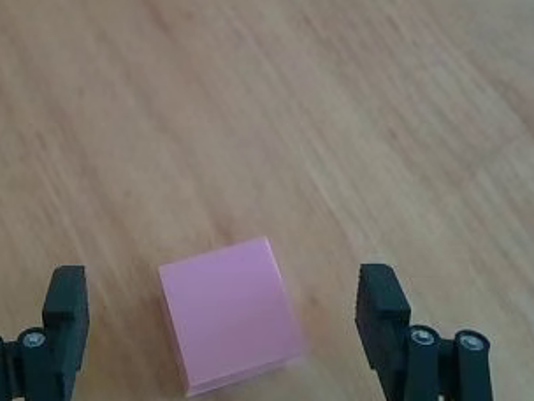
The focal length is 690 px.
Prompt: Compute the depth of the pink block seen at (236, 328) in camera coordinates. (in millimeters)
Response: approximately 170 mm

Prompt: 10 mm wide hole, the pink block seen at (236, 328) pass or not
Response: no

